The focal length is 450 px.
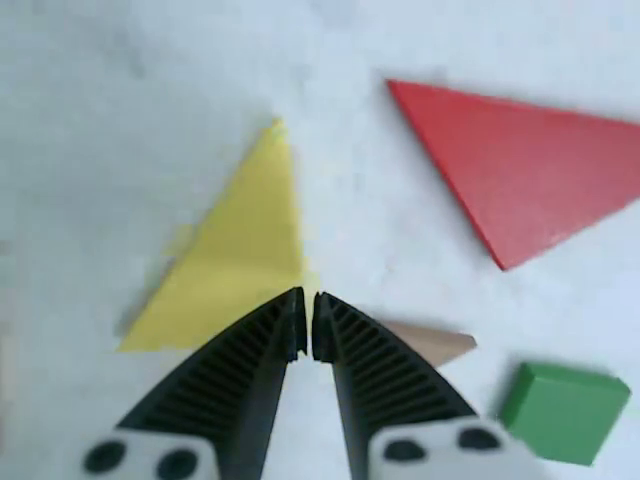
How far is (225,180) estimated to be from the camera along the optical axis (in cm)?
13.4

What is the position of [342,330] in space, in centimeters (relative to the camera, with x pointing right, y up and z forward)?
(0.3, -2.2, 10.9)

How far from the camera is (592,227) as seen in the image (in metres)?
0.134

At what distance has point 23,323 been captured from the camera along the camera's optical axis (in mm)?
158

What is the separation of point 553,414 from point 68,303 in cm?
16.8

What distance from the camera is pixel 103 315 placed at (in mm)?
155

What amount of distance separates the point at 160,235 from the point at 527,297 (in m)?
0.118

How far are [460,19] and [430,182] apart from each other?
4.2cm

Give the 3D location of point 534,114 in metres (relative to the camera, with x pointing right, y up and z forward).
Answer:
(0.053, 0.033, 0.118)

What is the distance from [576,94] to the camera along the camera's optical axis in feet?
0.395

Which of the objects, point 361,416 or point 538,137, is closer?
point 361,416

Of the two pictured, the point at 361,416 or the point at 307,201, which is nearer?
the point at 361,416

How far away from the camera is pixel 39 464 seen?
0.187 m

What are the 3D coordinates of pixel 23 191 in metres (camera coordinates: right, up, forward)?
(-0.094, 0.015, 0.138)

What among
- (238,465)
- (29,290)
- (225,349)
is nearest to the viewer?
(238,465)

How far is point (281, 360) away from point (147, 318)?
2.60 inches

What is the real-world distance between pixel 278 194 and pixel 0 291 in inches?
4.06

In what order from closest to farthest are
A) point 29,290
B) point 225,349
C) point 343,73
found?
point 225,349
point 343,73
point 29,290

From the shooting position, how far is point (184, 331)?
155 mm

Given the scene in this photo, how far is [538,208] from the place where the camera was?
4.97 inches

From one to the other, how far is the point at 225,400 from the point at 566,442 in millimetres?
129

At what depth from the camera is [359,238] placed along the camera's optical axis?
139mm

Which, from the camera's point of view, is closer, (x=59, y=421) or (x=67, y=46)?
(x=67, y=46)
